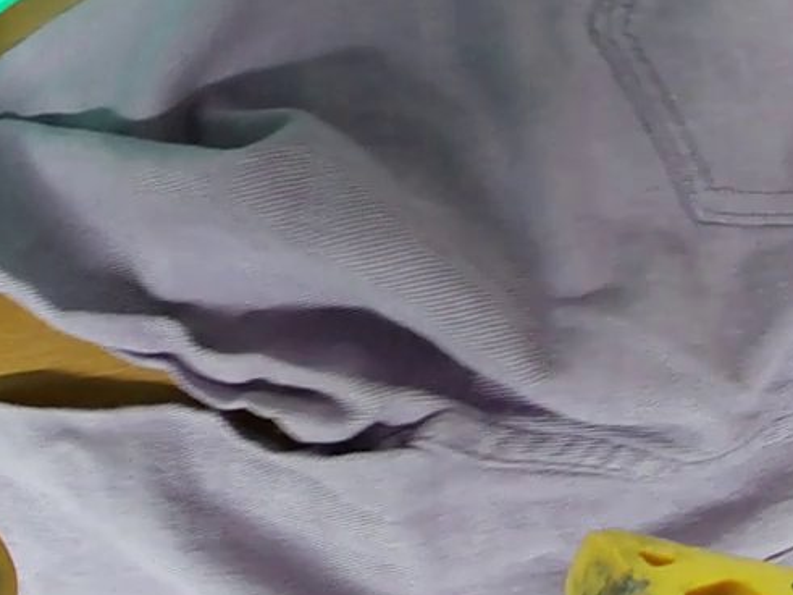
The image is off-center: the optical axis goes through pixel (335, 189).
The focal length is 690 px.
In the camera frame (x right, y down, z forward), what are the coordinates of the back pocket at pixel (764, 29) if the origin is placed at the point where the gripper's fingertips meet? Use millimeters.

(140, -110, 80)

